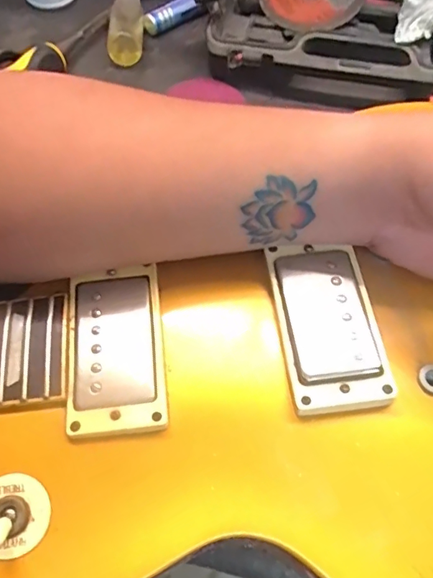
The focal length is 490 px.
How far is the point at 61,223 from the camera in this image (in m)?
0.23

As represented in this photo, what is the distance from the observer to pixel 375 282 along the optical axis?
25.5 cm

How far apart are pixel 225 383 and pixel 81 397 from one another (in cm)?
6.7

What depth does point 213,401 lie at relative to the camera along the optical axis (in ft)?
0.74

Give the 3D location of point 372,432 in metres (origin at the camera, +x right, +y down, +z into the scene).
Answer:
(0.071, 0.065, 0.223)

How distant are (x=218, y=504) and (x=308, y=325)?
0.09 meters

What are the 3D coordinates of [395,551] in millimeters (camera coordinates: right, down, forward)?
(75, 109, 201)

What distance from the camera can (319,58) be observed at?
408 millimetres

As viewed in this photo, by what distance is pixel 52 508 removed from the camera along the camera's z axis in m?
0.21

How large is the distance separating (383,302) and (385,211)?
47 millimetres

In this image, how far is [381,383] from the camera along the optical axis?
222 mm

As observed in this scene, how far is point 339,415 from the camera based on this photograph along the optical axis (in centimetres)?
22.5

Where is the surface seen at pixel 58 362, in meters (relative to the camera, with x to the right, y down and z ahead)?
(-0.075, 0.035, 0.231)

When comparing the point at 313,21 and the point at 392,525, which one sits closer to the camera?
the point at 392,525

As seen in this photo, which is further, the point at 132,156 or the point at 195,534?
the point at 132,156

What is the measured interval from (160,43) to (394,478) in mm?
416

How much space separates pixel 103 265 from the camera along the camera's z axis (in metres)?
0.25

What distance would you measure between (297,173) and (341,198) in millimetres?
24

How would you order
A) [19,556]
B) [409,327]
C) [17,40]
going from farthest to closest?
[17,40] > [409,327] > [19,556]

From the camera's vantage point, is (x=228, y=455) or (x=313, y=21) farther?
(x=313, y=21)

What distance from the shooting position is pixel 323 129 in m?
0.22

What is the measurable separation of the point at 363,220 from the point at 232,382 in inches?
3.88

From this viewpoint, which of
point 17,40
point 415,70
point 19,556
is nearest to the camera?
point 19,556
